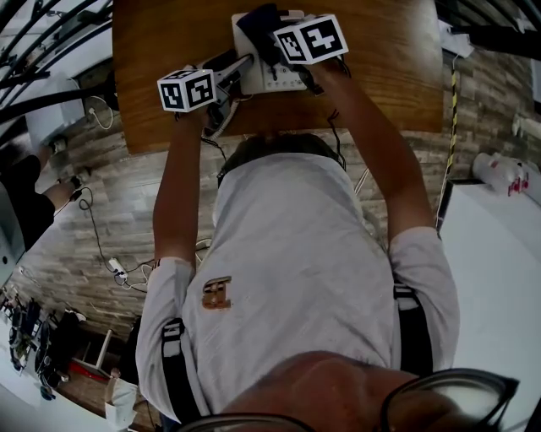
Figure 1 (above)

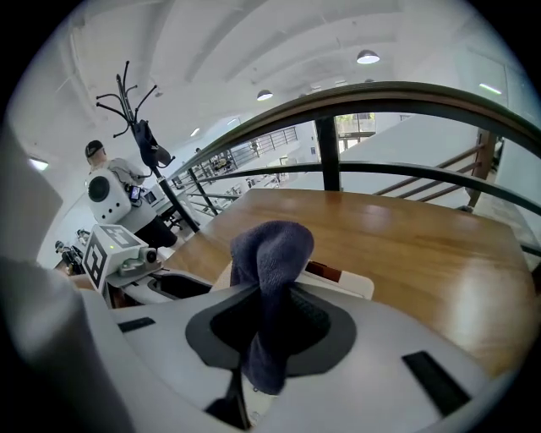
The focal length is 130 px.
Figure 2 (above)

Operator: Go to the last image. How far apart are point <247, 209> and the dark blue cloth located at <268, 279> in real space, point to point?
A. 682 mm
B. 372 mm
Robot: B. 372 mm
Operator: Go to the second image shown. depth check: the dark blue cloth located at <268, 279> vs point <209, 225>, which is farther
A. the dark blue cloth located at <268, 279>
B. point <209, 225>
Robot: B. point <209, 225>
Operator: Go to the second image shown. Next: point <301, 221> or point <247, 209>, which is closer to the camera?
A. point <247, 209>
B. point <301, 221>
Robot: B. point <301, 221>
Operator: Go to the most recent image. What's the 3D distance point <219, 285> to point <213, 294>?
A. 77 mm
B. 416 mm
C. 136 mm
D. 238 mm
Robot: A. 77 mm
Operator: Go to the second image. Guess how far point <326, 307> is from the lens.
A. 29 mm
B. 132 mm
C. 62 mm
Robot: C. 62 mm
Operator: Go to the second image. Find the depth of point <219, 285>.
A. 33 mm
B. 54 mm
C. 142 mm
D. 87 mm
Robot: C. 142 mm
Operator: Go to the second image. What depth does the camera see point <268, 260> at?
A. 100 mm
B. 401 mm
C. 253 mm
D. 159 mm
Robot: A. 100 mm
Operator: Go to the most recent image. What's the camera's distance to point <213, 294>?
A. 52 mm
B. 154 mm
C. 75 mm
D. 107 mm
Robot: C. 75 mm
